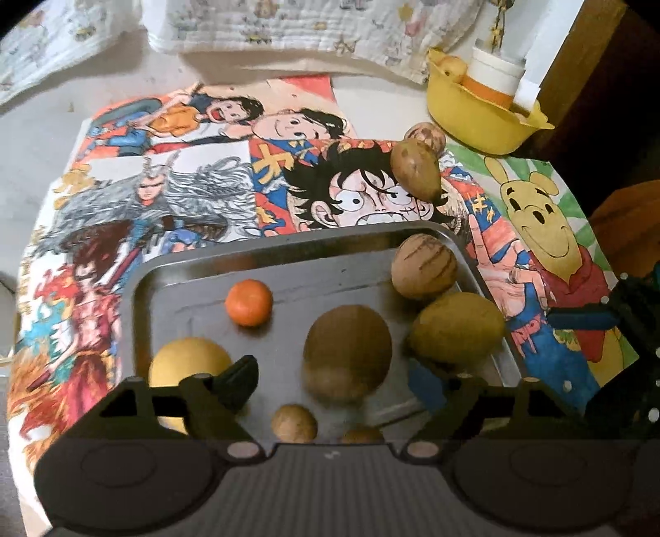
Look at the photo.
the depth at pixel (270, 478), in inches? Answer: 1.9 in from the camera.
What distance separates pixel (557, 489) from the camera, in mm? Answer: Maybe 34 mm.
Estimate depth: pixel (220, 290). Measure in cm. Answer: It's 22.8 cm away.
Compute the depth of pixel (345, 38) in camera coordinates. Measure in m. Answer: 0.324 m, roughly.
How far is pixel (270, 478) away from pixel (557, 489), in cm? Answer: Close to 5.3 cm.
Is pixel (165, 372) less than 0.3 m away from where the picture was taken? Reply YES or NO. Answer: YES.
